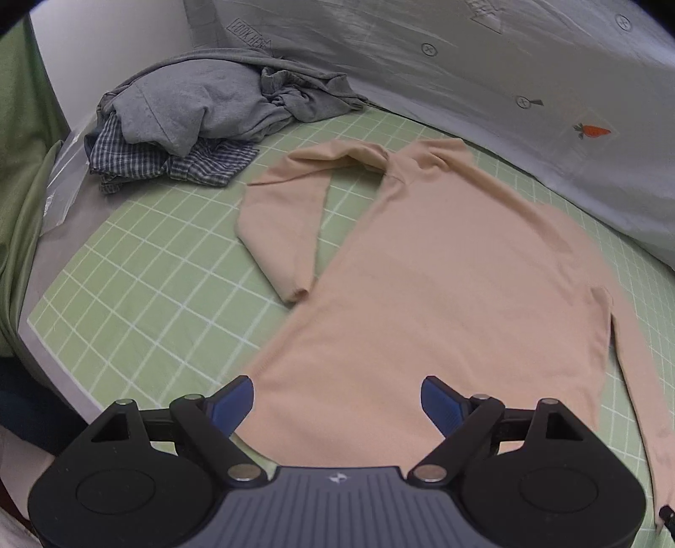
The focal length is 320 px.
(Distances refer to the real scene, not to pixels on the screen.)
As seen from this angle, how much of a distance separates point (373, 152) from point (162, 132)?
11.17 inches

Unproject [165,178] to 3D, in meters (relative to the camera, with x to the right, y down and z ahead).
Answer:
(-0.258, -0.195, 0.399)

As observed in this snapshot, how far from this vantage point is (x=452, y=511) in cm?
4.7

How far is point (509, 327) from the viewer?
302 millimetres

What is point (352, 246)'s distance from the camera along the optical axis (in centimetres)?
34.4

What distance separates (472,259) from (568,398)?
0.200 metres

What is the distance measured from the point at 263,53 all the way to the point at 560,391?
0.776 metres

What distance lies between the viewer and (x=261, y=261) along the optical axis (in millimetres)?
318

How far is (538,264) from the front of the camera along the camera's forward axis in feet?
1.172

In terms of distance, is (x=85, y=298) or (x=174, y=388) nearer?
(x=174, y=388)

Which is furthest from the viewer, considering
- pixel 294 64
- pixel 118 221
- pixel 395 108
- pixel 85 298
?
pixel 395 108

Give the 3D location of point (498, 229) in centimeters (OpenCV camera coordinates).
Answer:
(22.4, -10.7, 38.3)

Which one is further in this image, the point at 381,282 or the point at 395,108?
the point at 395,108

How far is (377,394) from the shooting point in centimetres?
26.0

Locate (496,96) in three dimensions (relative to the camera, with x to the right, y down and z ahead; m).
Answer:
(0.289, -0.377, 0.415)

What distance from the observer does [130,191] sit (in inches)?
15.07

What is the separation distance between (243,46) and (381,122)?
397 millimetres

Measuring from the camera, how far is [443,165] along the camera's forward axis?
42.8 centimetres

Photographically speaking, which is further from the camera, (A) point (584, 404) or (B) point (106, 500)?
(A) point (584, 404)

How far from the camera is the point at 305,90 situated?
0.470 meters

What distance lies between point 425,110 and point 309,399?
562mm

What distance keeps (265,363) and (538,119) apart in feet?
1.943

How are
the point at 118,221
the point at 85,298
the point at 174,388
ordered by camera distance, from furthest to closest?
the point at 118,221 → the point at 85,298 → the point at 174,388
